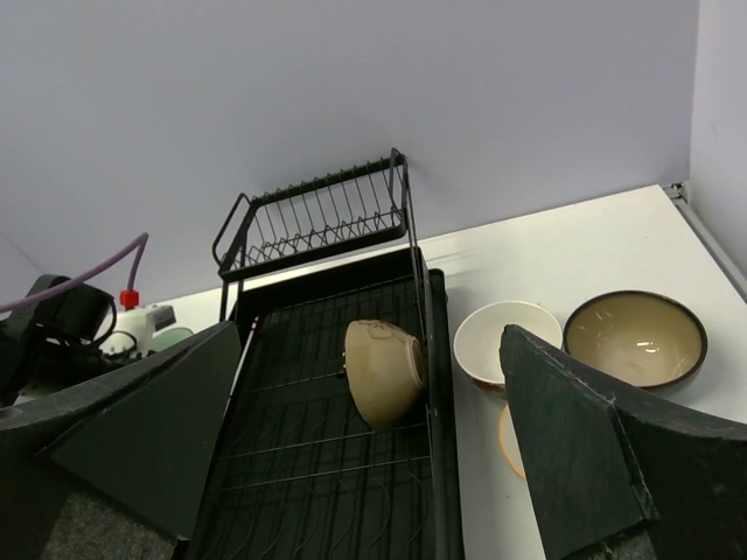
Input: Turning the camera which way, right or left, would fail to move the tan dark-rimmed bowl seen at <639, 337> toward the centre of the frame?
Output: left
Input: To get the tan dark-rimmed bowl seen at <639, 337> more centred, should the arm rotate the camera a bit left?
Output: no
